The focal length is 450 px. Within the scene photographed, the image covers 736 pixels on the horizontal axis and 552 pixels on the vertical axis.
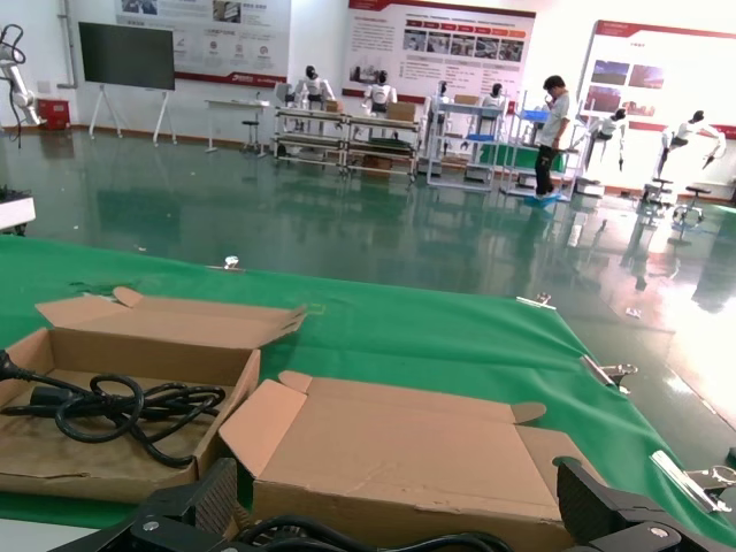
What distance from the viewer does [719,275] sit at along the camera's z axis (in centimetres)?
377.4

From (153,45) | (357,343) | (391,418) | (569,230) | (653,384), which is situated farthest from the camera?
(153,45)

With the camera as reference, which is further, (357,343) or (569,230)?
(569,230)

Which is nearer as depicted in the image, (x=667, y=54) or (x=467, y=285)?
(x=467, y=285)

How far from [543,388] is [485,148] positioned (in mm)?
5437

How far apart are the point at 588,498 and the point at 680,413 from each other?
2.251 meters

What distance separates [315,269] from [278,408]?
2.567 meters

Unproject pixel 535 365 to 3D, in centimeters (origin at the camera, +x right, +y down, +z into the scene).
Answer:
(22.9, 11.9, 62.4)

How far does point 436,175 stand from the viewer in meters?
5.840

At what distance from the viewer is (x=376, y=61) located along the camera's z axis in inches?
228.31

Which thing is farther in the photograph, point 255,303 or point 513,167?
point 513,167

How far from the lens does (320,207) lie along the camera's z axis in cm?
432.5

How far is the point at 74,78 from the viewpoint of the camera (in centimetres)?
594.3

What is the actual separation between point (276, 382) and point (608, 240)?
454.9 cm

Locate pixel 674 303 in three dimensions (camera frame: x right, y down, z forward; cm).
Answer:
(208.8, 16.5, 306.4)

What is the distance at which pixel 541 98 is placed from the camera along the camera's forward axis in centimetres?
559.1

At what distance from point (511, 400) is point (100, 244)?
10.273 feet

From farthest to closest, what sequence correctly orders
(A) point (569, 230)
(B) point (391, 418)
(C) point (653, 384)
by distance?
(A) point (569, 230) → (C) point (653, 384) → (B) point (391, 418)

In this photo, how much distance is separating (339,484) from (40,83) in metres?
7.280

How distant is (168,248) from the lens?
3.043m

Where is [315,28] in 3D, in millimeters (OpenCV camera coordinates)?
(-695, -3184, 5676)

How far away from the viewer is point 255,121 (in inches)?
234.63

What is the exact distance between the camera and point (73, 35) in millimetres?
5765
